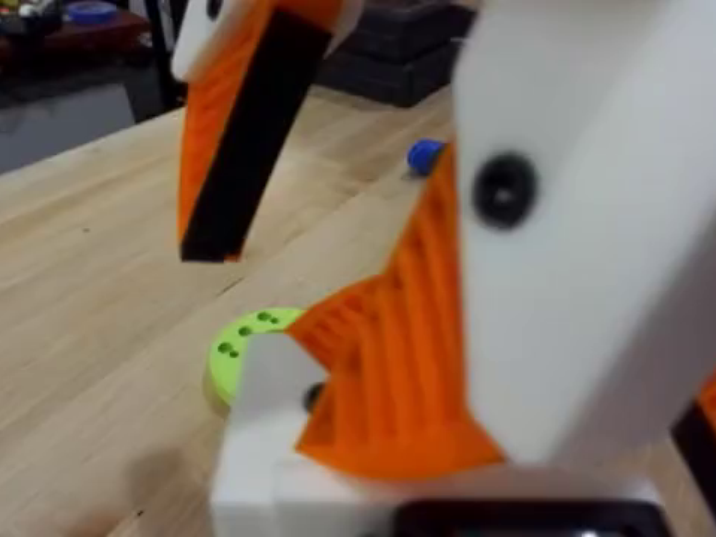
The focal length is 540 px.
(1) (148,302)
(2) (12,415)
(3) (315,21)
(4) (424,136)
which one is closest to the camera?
(3) (315,21)

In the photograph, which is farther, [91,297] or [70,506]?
[91,297]

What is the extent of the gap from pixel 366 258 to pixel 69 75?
1335mm

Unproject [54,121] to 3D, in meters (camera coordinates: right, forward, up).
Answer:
(-0.800, 1.463, 0.387)

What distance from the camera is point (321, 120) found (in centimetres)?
73.6

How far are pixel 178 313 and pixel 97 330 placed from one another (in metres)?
0.057

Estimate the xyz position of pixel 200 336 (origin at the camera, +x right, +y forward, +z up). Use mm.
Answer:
(-116, 404, -50)

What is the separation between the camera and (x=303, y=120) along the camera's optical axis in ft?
2.403

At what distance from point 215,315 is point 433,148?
12.26 inches

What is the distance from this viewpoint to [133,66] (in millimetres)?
1594

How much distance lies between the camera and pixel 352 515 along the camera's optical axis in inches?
4.42

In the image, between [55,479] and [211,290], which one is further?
[211,290]

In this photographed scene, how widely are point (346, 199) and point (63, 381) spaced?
1.027 ft

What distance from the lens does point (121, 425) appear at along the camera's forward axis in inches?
13.37

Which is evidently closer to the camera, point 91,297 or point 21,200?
point 91,297

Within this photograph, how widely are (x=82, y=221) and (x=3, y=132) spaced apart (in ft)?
3.649

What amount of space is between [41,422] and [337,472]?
289 mm

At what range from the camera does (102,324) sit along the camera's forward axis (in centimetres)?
41.0

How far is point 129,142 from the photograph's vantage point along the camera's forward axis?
658 mm

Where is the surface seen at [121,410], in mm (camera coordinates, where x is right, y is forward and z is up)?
(-150, 349, -91)

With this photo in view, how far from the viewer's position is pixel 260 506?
0.107 m

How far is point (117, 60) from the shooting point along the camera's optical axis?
1528 millimetres

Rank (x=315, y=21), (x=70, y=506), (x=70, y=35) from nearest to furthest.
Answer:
(x=315, y=21)
(x=70, y=506)
(x=70, y=35)
